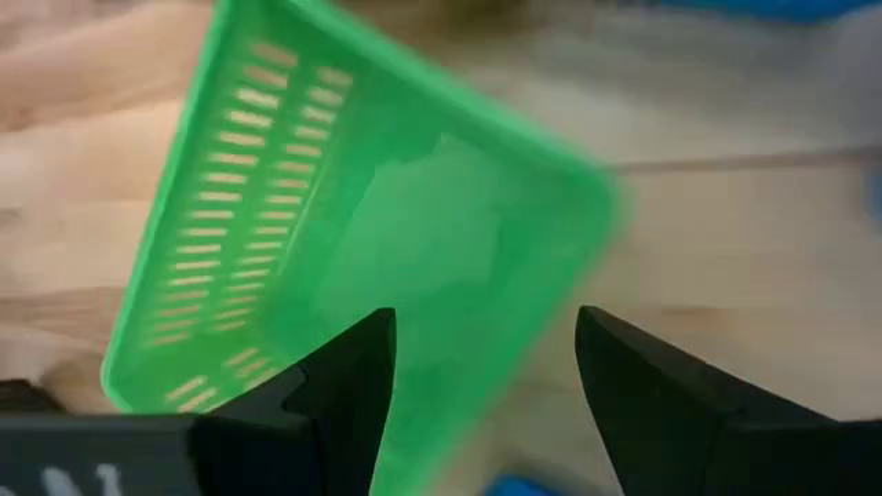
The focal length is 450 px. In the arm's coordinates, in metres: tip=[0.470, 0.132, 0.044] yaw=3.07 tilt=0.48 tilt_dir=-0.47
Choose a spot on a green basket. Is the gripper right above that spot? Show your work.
Green basket: at (363, 193)
Where the gripper would land: (534, 282)
Gap right in the picture ≈ -0.066 m
Gap up in the picture ≈ 0.028 m
Picture right, in the arm's axes = (cos(yaw), sin(yaw)) = (cos(3.07), sin(3.07)) = (-0.997, 0.072)
Picture up, in the arm's axes = (-sin(yaw), cos(yaw)) = (-0.072, -0.997)
Move = gap right × picture right + gap up × picture up = -0.066 × (-0.997, 0.072) + 0.028 × (-0.072, -0.997) = (0.064, -0.033) m
New position = tip + move = (0.470, 0.132) + (0.064, -0.033) = (0.534, 0.099) m
Distance to move = √(0.064² + (-0.033)²) = 0.072 m
Lined up (within 0.02 m)? 0.072 ≥ 0.02, so no
